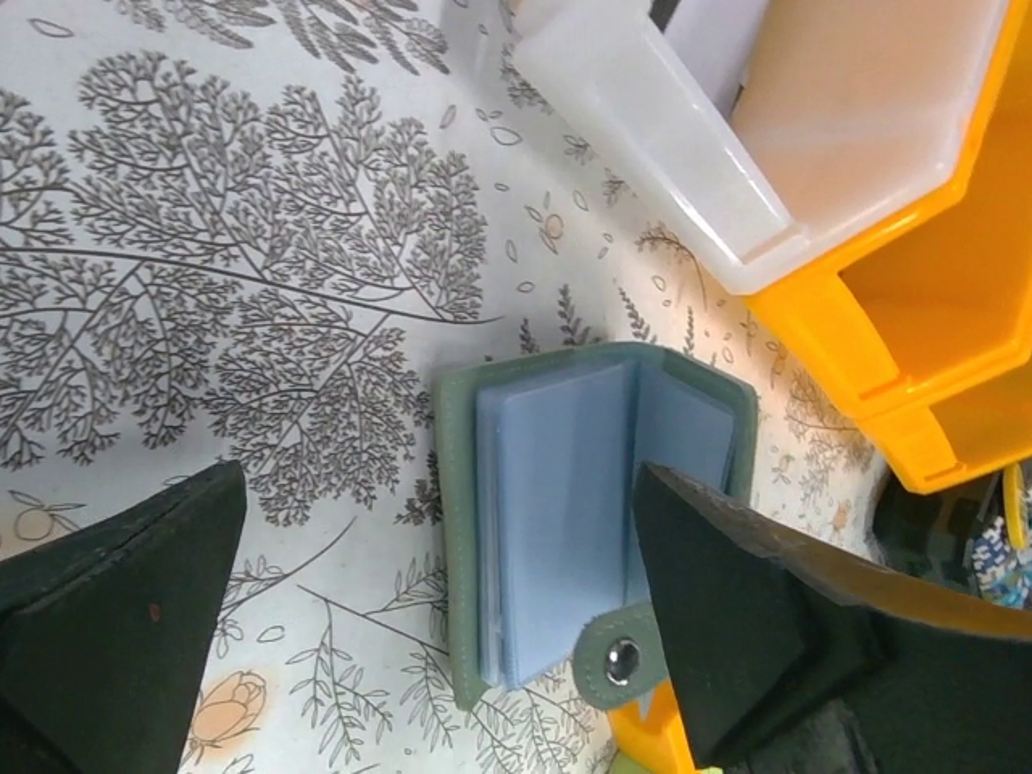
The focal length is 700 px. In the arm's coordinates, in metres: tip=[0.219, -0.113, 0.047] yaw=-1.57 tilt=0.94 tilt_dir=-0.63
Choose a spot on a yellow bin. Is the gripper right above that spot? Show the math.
Yellow bin: pixel (931, 318)
Spot straight below the gripper: (350, 448)
Error right in the image: about 0.257 m
Error up in the image: about 0.028 m
Image right, in the arm's axes = (cos(yaw), sin(yaw)) = (cos(-1.57), sin(-1.57)) = (0.001, -1.000)
Image up, in the arm's axes = (-sin(yaw), cos(yaw)) = (1.000, 0.001)
Move = error right * image right + error up * image up = 0.257 * (0.001, -1.000) + 0.028 * (1.000, 0.001) = (0.028, -0.257) m
New position = tip + move = (0.219, -0.113) + (0.028, -0.257) = (0.247, -0.370) m
Distance to move = sqrt(0.028^2 + (-0.257)^2) = 0.259 m
Lined up (within 0.02 m)? 0.259 >= 0.02, so no
